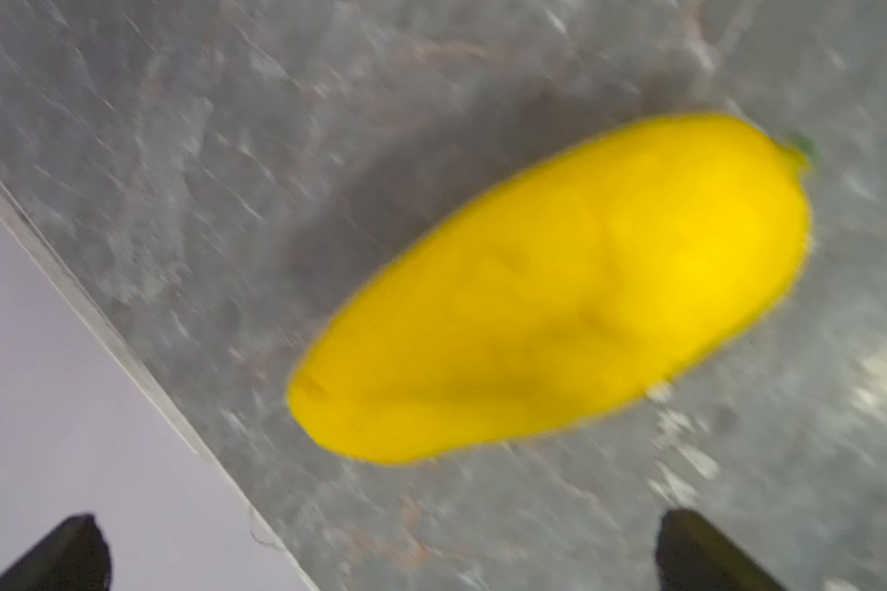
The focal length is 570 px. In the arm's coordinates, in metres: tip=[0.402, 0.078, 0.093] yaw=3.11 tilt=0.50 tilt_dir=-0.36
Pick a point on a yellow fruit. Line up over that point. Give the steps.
Yellow fruit: pixel (590, 278)
Spot straight below the gripper: (449, 405)
Error right in the image: about 0.026 m
Error up in the image: about 0.034 m
Image right, in the arm's axes = (cos(yaw), sin(yaw)) = (cos(3.11), sin(3.11)) = (-1.000, 0.032)
Image up, in the arm's axes = (-sin(yaw), cos(yaw)) = (-0.032, -1.000)
Move = error right * image right + error up * image up = 0.026 * (-1.000, 0.032) + 0.034 * (-0.032, -1.000) = (-0.027, -0.033) m
New position = tip + move = (0.402, 0.078) + (-0.027, -0.033) = (0.375, 0.045) m
Distance to move = sqrt((-0.027)^2 + (-0.033)^2) = 0.043 m
Lined up already (within 0.02 m)? 0.043 >= 0.02, so no
